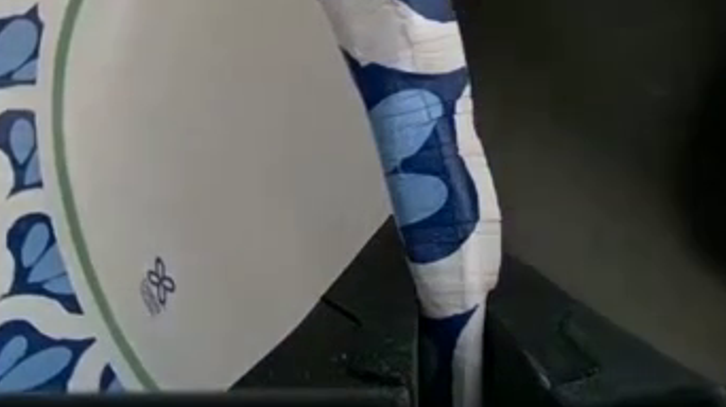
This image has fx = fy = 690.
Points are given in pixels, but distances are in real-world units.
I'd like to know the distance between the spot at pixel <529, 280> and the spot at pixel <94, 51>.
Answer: around 12.2cm
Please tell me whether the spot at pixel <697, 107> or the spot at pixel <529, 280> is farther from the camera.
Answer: the spot at pixel <697, 107>
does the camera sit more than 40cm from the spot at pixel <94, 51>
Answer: no
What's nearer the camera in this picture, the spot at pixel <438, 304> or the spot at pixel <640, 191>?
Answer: the spot at pixel <438, 304>
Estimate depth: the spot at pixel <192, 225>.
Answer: around 16.5cm
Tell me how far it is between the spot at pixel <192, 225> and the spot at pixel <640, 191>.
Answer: around 18.4cm
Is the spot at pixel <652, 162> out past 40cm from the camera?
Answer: no
